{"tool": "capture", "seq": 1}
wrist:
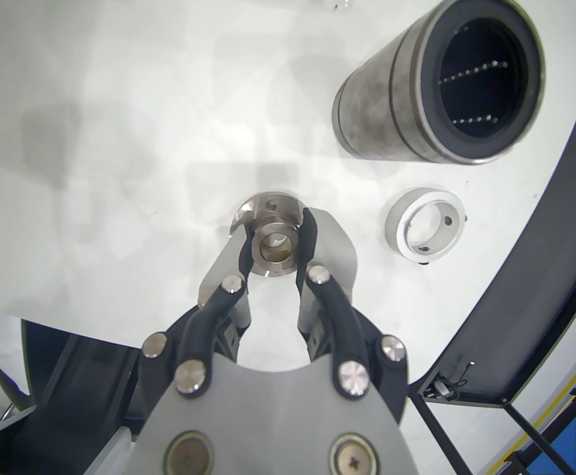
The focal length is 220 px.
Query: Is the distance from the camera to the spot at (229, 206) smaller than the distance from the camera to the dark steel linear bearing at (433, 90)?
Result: No.
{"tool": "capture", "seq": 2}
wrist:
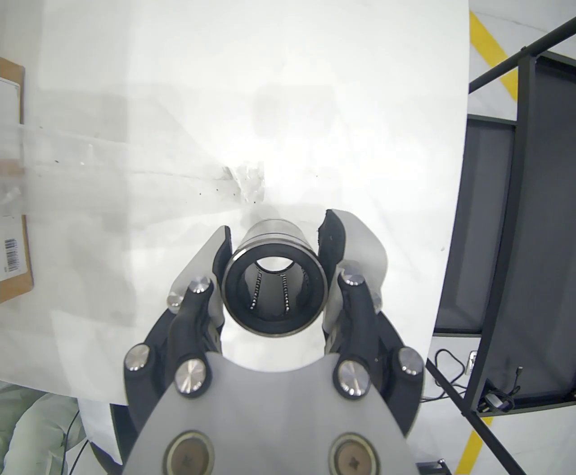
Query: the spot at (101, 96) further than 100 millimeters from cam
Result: Yes.
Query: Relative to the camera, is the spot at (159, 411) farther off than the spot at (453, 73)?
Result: No.
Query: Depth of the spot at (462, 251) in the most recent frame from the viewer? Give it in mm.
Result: Depth: 748 millimeters.
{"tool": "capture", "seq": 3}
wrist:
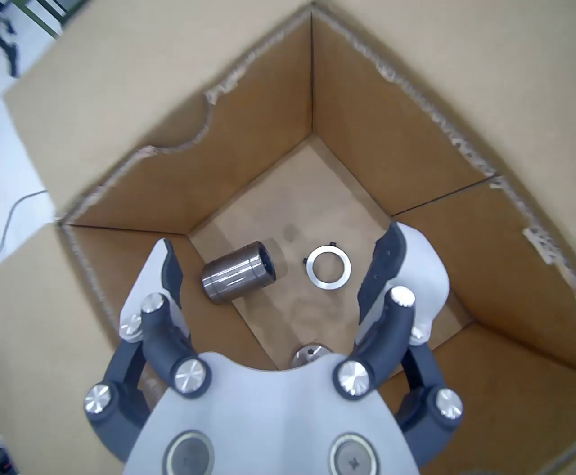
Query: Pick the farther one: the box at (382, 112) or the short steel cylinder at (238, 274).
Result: The short steel cylinder, I'd say.
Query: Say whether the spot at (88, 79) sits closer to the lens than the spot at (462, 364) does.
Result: Yes.
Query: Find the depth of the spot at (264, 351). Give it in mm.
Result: Around 261 millimeters.
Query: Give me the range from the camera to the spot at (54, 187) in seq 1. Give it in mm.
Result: The spot at (54, 187) in seq 1 sits about 120 millimeters away.
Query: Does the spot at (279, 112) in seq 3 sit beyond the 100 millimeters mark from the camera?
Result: Yes.
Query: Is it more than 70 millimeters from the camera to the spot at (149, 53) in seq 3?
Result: Yes.
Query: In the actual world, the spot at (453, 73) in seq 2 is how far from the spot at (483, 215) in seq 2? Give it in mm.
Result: Around 816 millimeters, point to point.
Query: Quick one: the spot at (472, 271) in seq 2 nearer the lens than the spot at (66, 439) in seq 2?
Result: No.
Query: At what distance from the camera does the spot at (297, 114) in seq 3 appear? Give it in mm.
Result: The depth is 212 millimeters.
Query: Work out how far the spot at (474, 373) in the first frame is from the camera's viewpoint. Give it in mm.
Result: The depth is 481 millimeters.
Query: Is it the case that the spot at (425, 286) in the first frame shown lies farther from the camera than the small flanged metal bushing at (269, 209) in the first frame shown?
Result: Yes.
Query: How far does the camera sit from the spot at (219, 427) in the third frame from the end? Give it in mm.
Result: Roughly 47 millimeters from the viewpoint.
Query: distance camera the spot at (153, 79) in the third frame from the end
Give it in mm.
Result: Approximately 108 millimeters.
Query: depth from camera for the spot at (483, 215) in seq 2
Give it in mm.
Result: The spot at (483, 215) in seq 2 sits about 725 millimeters away.
